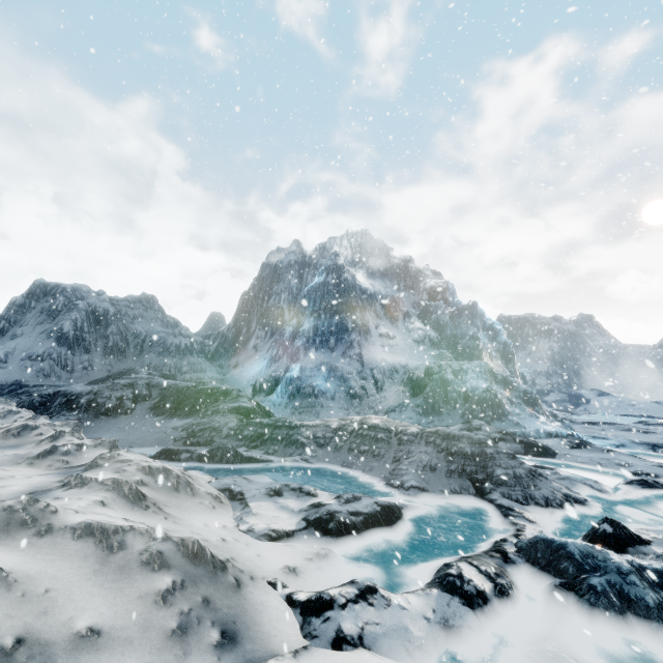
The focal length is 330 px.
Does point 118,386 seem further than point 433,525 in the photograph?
Yes

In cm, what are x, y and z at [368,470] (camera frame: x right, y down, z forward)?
(127, 479, 1141)

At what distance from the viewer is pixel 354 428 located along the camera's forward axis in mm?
14609

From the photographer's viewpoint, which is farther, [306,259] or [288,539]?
[306,259]

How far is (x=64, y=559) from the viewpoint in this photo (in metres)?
3.72

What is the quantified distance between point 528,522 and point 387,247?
174 feet

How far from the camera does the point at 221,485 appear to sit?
28.5 feet

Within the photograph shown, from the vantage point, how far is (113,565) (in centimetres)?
384

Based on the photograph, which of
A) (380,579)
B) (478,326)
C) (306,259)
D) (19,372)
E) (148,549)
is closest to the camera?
(148,549)

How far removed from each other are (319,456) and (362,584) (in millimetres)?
8419

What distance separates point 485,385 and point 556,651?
22893mm

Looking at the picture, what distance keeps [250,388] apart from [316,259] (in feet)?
88.5

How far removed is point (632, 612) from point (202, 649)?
5759 mm

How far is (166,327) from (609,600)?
1635 inches

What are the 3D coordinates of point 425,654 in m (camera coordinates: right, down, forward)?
(1.11, 3.83, 3.94)

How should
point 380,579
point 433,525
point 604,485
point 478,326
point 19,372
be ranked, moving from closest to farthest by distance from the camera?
1. point 380,579
2. point 433,525
3. point 604,485
4. point 19,372
5. point 478,326

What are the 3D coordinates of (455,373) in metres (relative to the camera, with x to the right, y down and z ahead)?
(10.00, 3.39, 26.78)

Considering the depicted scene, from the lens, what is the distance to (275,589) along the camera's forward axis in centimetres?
459

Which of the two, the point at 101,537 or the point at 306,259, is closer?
the point at 101,537

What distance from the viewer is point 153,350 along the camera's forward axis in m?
32.8

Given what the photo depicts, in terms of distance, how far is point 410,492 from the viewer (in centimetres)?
938

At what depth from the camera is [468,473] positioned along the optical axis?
10211mm

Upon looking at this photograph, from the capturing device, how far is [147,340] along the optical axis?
113 ft
